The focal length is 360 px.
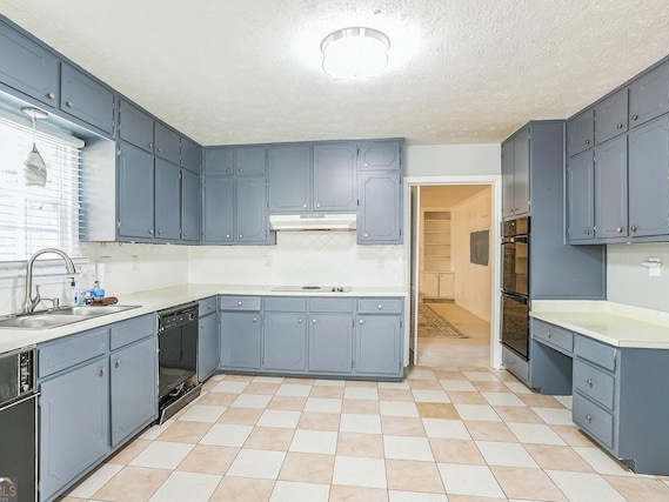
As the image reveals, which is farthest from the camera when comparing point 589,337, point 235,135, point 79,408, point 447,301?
point 447,301

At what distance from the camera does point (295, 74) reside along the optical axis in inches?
93.5

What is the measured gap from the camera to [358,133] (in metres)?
3.61

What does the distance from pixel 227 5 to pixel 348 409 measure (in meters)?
2.82

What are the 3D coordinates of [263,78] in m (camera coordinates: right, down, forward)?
(-0.48, -1.16, 2.42)

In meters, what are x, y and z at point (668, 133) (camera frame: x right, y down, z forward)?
(1.99, -0.70, 2.27)

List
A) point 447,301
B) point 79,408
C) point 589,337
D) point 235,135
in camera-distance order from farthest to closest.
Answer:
point 447,301 → point 235,135 → point 589,337 → point 79,408

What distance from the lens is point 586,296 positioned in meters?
3.28

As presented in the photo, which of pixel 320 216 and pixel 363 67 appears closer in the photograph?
pixel 363 67

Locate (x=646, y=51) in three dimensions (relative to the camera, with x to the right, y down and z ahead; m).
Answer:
(1.79, -1.15, 2.19)

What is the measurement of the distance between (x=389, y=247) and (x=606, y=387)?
2.22 metres

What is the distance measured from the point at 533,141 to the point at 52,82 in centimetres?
365

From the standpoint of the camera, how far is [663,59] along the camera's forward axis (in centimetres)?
227

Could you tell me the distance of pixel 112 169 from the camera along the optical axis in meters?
2.60

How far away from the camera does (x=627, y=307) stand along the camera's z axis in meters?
2.98

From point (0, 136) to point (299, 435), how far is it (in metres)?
2.62

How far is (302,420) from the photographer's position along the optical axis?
275cm

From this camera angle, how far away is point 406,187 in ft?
13.3

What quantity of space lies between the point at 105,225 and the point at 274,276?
1949mm

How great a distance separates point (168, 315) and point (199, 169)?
6.08 feet

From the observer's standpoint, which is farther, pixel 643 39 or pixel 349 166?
pixel 349 166

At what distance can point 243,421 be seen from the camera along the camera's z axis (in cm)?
271

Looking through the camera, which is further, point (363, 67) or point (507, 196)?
point (507, 196)
